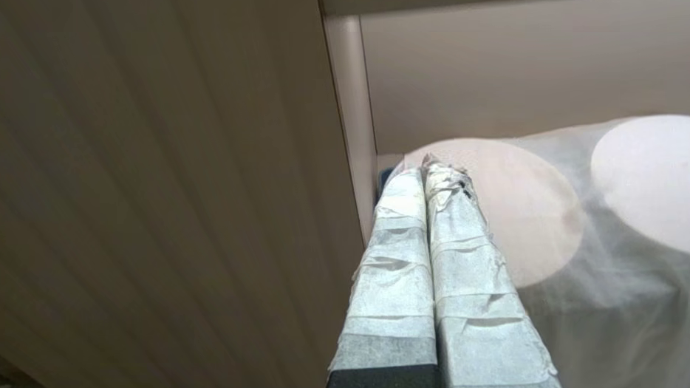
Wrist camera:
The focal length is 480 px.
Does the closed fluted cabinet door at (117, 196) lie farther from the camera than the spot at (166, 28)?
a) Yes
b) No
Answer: a) Yes
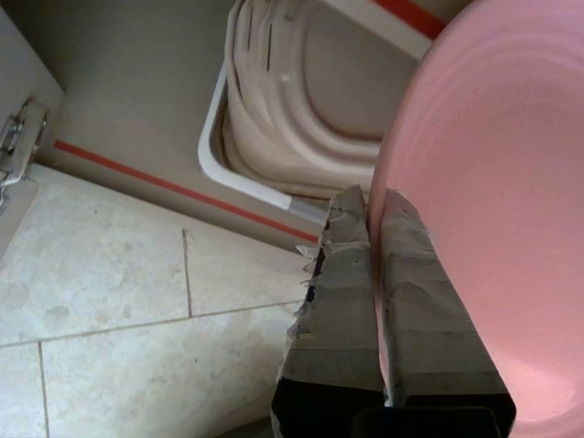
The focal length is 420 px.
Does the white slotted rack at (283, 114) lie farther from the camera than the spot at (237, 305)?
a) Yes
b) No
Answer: b) No
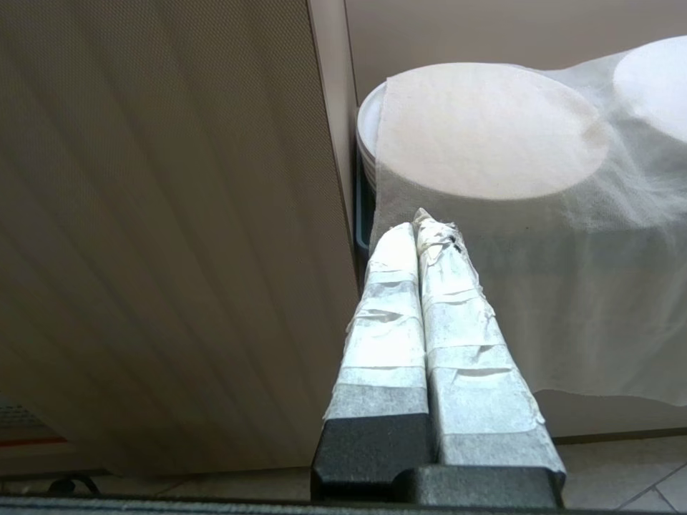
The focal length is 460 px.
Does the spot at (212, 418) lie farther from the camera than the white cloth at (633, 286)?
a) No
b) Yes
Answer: b) Yes
